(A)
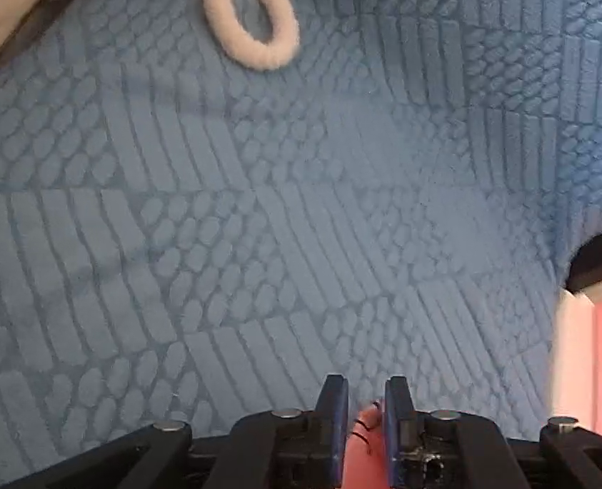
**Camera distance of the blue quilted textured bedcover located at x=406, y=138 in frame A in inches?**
13.5

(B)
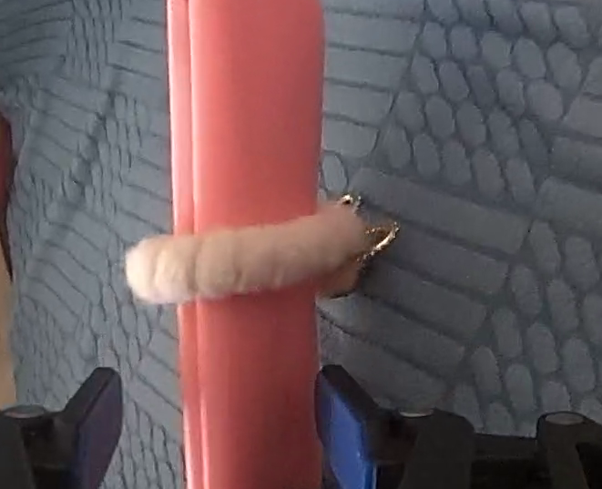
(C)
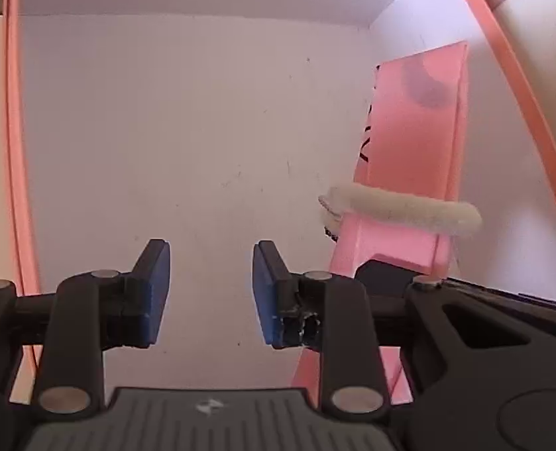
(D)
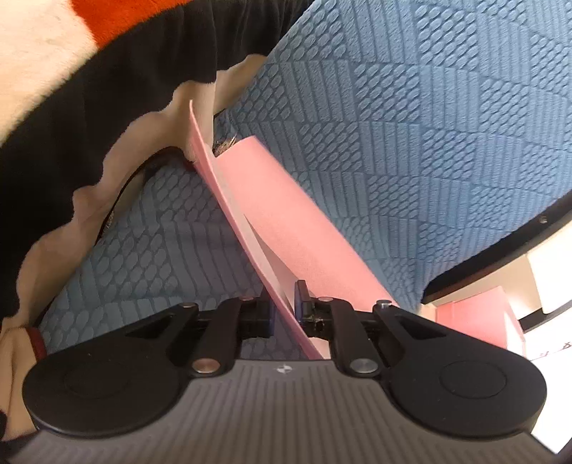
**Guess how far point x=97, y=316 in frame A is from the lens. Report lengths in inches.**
7.6

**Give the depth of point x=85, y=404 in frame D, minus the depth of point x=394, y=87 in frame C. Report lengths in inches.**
-7.7

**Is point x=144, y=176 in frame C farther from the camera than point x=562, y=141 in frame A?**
no

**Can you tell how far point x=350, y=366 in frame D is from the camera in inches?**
2.4

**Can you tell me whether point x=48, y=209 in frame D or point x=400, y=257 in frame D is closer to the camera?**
point x=48, y=209 in frame D

